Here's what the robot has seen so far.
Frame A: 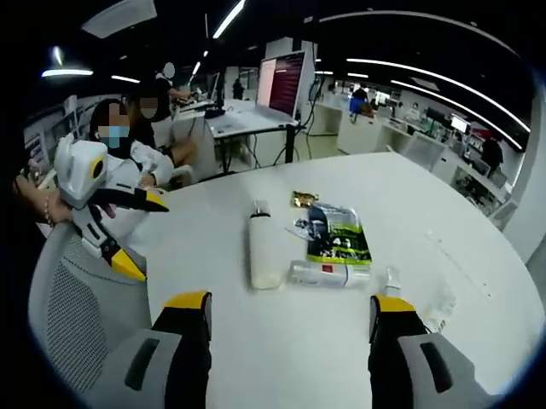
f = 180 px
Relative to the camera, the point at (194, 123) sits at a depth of 1.37 m.
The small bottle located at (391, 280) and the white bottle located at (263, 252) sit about 0.20 m from each other.
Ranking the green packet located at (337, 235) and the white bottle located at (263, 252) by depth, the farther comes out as the green packet.
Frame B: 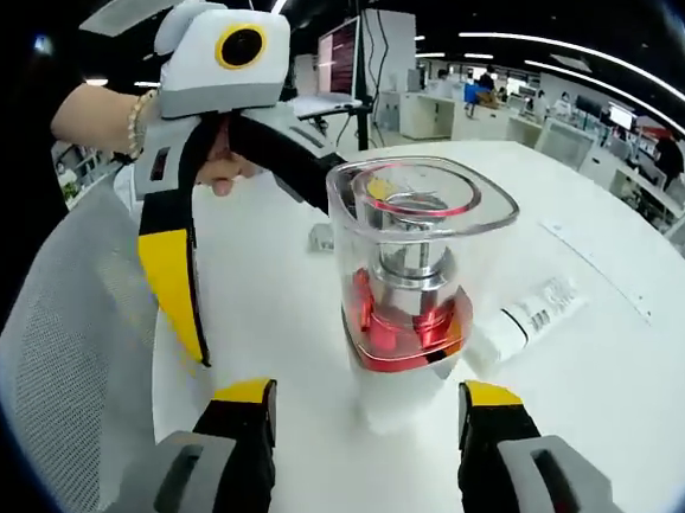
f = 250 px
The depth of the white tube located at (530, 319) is 0.16 m.
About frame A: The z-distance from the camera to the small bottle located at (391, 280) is 0.22 m.
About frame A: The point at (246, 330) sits 0.19 m from the camera.
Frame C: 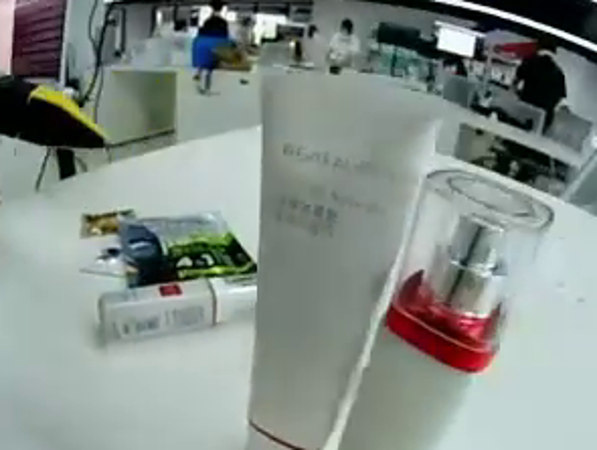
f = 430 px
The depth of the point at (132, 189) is 0.56 m.
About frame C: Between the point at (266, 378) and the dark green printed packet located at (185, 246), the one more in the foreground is the point at (266, 378).
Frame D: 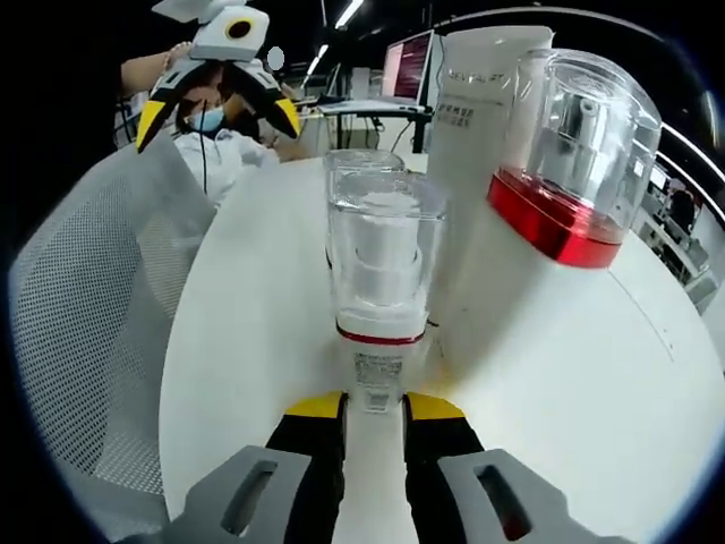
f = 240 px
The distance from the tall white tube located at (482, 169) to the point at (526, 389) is 0.15 m.
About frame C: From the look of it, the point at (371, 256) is 0.14 m from the camera.
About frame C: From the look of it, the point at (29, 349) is 0.25 m from the camera.
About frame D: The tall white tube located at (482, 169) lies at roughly 0.08 m from the camera.
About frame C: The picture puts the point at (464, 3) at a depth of 4.95 m.
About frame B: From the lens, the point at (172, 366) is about 0.19 m away.
